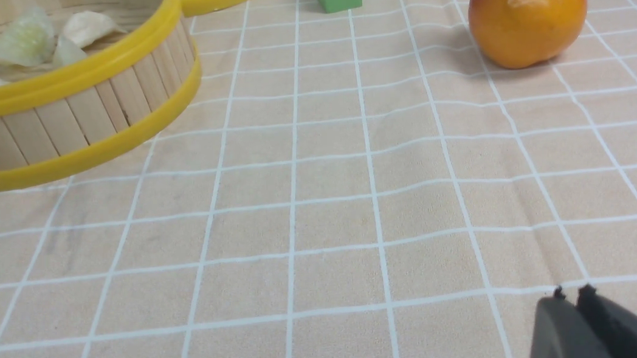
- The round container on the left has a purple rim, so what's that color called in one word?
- Yellow
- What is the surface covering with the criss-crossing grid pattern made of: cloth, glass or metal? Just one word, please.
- Cloth
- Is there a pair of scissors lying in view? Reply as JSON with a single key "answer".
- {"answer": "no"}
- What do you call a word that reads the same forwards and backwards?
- A palindrome
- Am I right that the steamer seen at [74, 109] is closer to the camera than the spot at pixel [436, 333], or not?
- no
